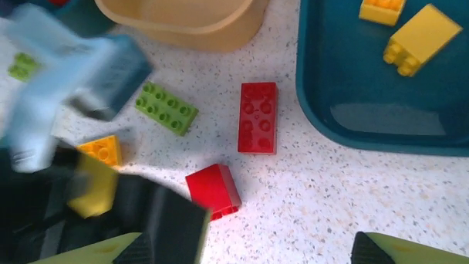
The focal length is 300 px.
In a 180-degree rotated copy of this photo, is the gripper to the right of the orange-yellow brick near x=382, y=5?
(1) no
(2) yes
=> (2)
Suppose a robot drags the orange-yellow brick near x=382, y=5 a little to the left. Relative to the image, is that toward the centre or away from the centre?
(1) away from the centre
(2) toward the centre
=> (2)
